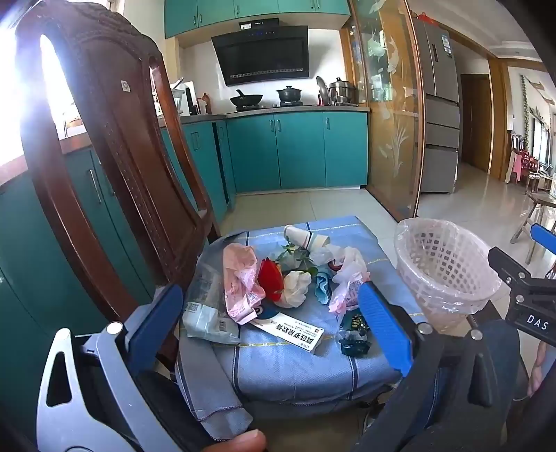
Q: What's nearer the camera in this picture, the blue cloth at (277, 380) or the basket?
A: the blue cloth
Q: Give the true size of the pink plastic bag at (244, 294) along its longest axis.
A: approx. 12.0 centimeters
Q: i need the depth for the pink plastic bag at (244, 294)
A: approx. 31.4 centimeters
